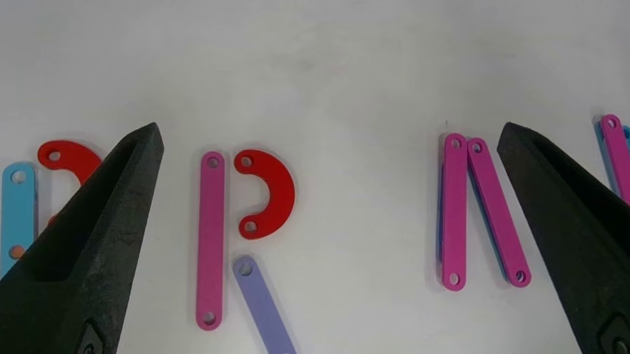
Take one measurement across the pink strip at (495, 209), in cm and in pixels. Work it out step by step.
Real span: about 13.0 cm
Edge pixels: (472, 138), (521, 287)
Span in pixels = sqrt((521 - 472)^2 + (287 - 138)^2) = 157 px
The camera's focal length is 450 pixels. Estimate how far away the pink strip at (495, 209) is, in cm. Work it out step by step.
Distance = focal length * real span / span in pixels = 450 * 13.0 / 157 = 37.3 cm
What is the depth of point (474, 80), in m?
0.416
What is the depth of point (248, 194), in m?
0.347
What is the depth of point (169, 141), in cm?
34.3
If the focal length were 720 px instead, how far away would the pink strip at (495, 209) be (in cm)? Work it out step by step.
Distance = focal length * real span / span in pixels = 720 * 13.0 / 157 = 59.6 cm
